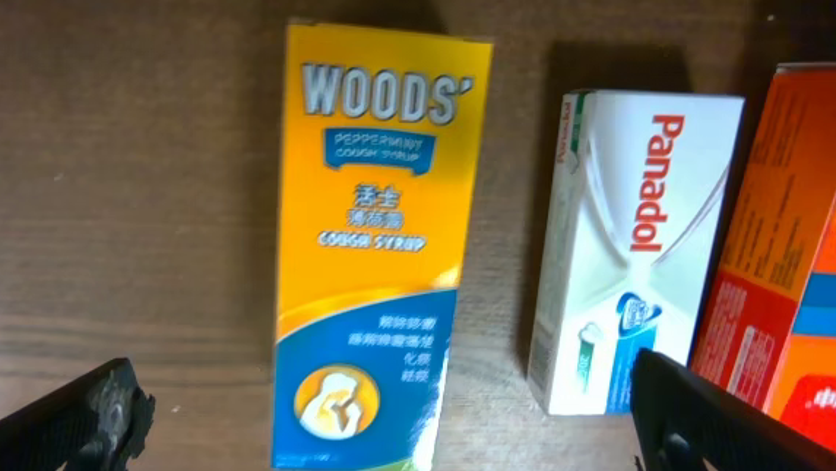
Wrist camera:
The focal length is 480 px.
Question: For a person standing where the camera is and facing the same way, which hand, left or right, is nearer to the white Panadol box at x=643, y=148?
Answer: Right

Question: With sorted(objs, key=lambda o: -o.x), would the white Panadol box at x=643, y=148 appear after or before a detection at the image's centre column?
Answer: Before

